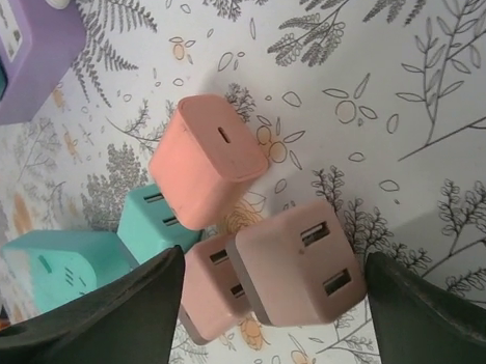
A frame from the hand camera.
Would shoving the purple power strip rightward bring it closer to the middle of the picture?
(a) no
(b) yes
=> b
If I slice the image with a vertical cut through the gripper, which piece, left or right, would contain the purple power strip?
(a) left
(b) right
=> a
Zoomed in at the top of this image and scrolling down, which of the purple power strip or the teal plug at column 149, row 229 comes into view first?
(a) the purple power strip
(b) the teal plug
=> a
Which way, right or left, would I slide the gripper in a photo edit to move it toward the teal plug?
(a) right
(b) left
=> b
To slide the teal plug to the nearest side edge of the photo, which way should it move, right or left?
(a) left
(b) right
=> a
